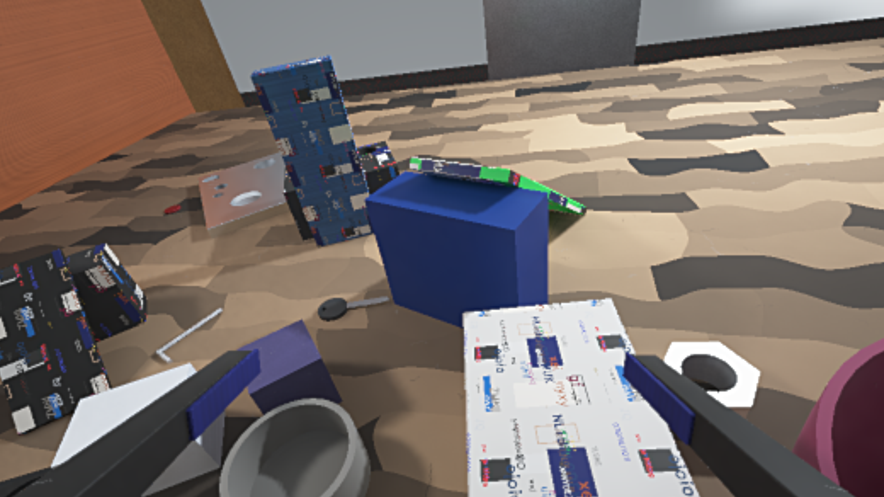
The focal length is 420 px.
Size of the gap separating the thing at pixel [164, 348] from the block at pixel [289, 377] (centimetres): 9 cm
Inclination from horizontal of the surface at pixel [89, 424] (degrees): 0 degrees
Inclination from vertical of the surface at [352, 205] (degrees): 0 degrees
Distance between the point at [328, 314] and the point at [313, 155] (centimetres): 13 cm
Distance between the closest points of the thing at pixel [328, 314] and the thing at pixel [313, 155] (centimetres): 9 cm
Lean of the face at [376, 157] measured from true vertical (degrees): 86 degrees
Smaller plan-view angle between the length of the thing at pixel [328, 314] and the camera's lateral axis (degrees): 13 degrees
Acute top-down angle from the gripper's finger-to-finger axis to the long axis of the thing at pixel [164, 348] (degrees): 54 degrees
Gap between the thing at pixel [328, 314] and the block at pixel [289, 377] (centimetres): 4 cm
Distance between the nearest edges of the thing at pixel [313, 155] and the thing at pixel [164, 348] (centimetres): 10 cm
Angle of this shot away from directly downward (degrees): 57 degrees
